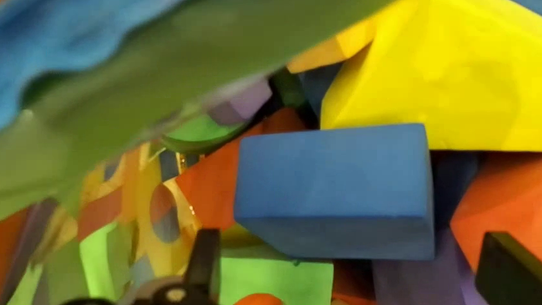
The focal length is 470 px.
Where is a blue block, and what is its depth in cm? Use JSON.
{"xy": [334, 174], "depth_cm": 18.4}
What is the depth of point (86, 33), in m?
0.06
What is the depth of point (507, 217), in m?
0.19
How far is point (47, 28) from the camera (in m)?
0.06
